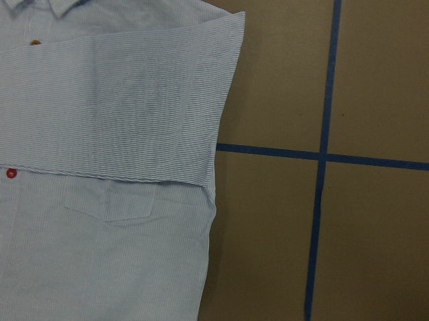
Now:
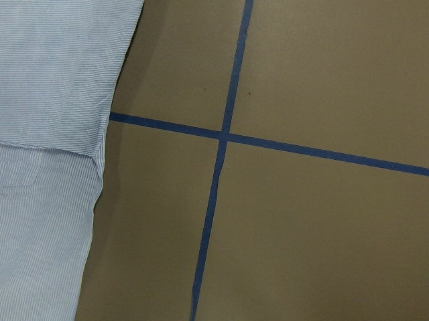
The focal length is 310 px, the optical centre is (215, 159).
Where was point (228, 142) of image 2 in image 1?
[327, 162]
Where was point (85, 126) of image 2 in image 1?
[196, 157]
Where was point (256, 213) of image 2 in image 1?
[360, 229]
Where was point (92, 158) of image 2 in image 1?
[203, 187]
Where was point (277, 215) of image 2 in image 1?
[380, 229]
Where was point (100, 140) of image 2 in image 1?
[210, 170]
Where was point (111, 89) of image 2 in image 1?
[218, 122]
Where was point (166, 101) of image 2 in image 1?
[265, 128]
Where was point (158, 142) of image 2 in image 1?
[261, 167]
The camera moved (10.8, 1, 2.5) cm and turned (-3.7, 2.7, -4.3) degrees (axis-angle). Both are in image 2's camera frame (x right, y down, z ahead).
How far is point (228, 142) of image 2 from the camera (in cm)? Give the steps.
In image 1: (327, 162)
Lens distortion: small
Without the rotation = (327, 162) rotated by (3.7, -2.7, 4.3) degrees = (311, 150)
Shift in x = 311 − 228 = 83 px
Pixels from centre = 311 − 215 = 96 px
Depth = (focal length × move right − pixels from centre × move ahead) ÷ shift = (310 × 10.8 − 96 × 2.5) ÷ 83 = (3348 − 240) ÷ 83 = 3108 ÷ 83 = 37.4 cm
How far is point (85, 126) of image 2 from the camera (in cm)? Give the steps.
In image 1: (196, 157)
Lens distortion: small
Without the rotation = (196, 157) rotated by (3.7, -2.7, 4.3) degrees = (182, 135)
Shift in x = 182 − 85 = 97 px
Pixels from centre = 182 − 215 = -33 px
Depth = (focal length × move right − pixels from centre × move ahead) ÷ shift = (310 × 10.8 − (-33) × 2.5) ÷ 97 = (3348 − (-82.5)) ÷ 97 = 3430.5 ÷ 97 = 35.4 cm
